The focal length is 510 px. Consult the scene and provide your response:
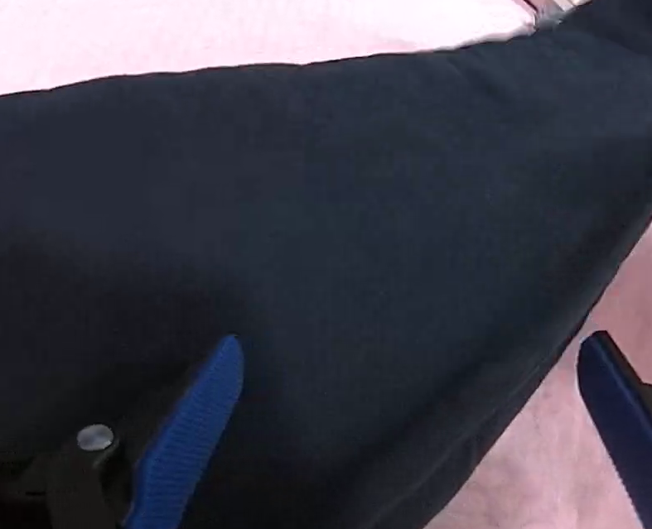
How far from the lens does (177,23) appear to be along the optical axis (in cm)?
23.5

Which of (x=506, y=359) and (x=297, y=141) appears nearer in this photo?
(x=506, y=359)

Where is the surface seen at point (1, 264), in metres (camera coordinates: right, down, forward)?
(-0.091, 0.003, 0.122)

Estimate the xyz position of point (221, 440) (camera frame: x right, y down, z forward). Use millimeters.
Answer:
(-27, 44, 120)

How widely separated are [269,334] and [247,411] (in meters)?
0.023

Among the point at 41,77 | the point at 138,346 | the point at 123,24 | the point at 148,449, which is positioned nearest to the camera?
the point at 148,449

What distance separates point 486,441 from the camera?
0.479 feet

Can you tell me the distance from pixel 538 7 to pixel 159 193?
596mm

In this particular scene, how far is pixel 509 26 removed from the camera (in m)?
0.435

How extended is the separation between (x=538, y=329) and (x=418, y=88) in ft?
0.388

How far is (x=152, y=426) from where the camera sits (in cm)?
8.4

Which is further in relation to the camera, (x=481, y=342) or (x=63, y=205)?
(x=481, y=342)

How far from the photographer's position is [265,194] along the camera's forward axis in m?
0.165

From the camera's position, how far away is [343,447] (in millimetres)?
128

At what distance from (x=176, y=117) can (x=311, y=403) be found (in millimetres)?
107

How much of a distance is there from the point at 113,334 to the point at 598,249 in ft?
0.579

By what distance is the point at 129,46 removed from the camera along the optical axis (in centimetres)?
21.2

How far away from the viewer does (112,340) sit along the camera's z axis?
0.125 meters

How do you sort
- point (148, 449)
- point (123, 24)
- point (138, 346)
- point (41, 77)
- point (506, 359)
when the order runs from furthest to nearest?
point (123, 24) > point (41, 77) > point (506, 359) > point (138, 346) > point (148, 449)

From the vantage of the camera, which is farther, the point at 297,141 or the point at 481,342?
the point at 297,141

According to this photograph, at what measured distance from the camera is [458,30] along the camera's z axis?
0.366 m

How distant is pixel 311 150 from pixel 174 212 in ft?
0.192

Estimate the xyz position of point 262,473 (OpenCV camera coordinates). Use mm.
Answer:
(-17, 52, 118)
